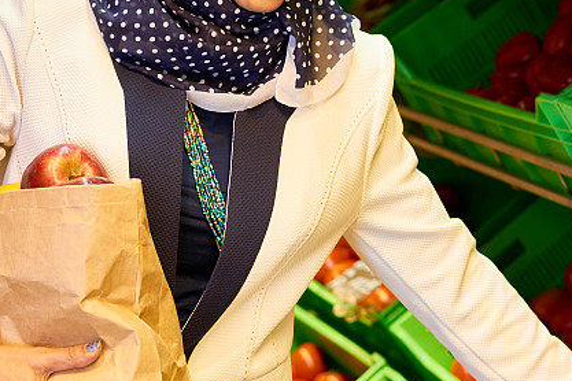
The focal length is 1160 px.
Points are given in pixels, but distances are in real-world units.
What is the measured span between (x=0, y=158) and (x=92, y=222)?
0.31 metres

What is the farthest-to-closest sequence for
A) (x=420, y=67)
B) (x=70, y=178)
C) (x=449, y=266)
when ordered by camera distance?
(x=420, y=67), (x=449, y=266), (x=70, y=178)

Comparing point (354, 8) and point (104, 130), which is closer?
point (104, 130)

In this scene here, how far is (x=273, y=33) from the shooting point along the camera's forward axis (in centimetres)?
156

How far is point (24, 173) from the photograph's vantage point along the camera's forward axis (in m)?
1.49

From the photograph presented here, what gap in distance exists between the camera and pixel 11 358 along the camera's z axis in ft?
4.36

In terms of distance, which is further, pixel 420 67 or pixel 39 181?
pixel 420 67

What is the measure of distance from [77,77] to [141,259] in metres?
0.30

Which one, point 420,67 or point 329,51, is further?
point 420,67

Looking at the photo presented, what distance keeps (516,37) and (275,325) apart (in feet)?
5.19

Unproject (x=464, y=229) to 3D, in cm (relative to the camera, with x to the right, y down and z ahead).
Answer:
(27, 6, 175)

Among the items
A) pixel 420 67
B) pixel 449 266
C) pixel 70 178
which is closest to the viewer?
pixel 70 178

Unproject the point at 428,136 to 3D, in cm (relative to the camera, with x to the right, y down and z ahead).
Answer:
(35, -13, 282)

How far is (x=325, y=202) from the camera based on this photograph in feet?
5.21

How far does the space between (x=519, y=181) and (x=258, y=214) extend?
3.46ft

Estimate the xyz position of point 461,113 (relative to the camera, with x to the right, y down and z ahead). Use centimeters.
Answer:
(38, -17, 253)

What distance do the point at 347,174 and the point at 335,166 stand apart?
25 mm

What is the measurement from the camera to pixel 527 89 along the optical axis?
2.87 metres

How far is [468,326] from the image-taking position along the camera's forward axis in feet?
5.65

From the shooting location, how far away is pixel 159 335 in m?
1.38

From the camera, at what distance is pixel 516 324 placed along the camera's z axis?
1.74m

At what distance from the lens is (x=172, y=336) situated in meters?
1.40

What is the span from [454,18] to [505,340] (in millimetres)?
1424
